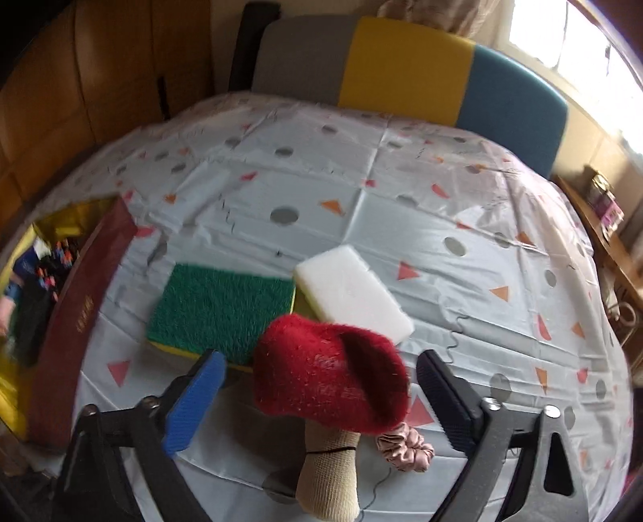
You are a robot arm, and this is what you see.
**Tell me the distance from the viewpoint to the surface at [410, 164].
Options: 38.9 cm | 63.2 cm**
38.9 cm

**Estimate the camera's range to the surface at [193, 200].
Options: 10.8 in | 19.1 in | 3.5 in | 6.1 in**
10.8 in

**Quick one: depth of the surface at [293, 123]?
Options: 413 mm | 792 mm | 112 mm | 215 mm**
413 mm

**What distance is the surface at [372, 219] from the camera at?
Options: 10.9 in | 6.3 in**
10.9 in

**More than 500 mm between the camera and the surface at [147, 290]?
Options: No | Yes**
No

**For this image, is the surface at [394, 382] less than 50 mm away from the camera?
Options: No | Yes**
No

